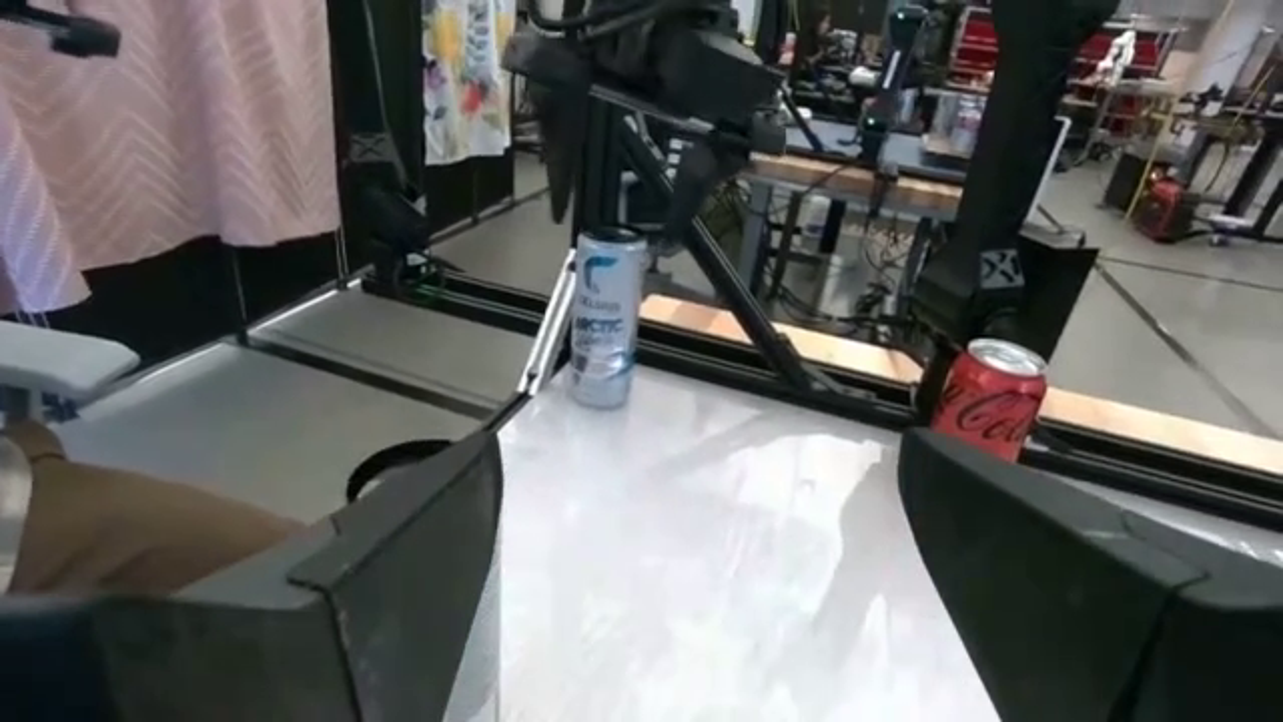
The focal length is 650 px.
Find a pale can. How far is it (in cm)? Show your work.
Pixel: (606, 321)
Endpoints: (594, 405), (614, 230)
Apparent span = √((614 − 594)² + (405 − 230)²) = 176 px
Physical span ≈ 15.6 cm
Depth = focal length × physical span / apparent span = 650 × 15.6 / 176 = 57.6 cm
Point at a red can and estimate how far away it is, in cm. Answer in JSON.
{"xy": [983, 396], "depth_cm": 47.0}
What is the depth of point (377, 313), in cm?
251.7
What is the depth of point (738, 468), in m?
0.53
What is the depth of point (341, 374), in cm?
209.9
